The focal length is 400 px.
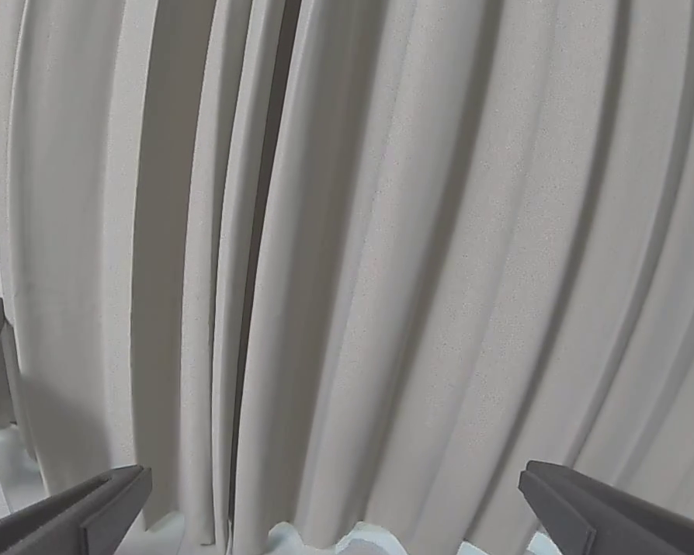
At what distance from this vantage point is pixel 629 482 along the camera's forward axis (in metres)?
0.785

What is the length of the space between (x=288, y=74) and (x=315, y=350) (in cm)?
44.4

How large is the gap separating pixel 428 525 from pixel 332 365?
42.3 cm

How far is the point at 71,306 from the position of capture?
0.626m

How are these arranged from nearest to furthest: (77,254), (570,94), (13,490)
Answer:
(570,94), (77,254), (13,490)

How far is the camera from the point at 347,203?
62.0cm

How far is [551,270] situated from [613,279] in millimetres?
136

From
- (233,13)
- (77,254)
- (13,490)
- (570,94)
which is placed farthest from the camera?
(13,490)

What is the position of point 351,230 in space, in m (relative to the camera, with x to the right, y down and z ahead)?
(0.007, -0.073, 0.629)

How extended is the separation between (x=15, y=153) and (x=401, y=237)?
0.619m

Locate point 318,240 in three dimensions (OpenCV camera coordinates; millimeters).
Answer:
(-43, -58, 618)

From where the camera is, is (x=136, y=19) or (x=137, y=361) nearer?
(x=136, y=19)

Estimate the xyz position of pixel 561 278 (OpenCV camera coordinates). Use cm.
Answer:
(33.3, 0.2, 58.3)

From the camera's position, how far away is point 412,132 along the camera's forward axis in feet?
1.809

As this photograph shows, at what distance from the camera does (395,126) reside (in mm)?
552

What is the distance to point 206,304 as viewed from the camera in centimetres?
57.2

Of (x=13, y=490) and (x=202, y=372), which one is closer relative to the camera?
(x=202, y=372)

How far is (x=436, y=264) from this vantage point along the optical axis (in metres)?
0.652

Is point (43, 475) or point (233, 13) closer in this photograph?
point (233, 13)

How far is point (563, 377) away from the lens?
663 millimetres

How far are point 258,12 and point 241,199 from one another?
9.67 inches

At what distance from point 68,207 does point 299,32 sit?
46.0cm

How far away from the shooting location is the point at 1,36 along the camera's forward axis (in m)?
0.507
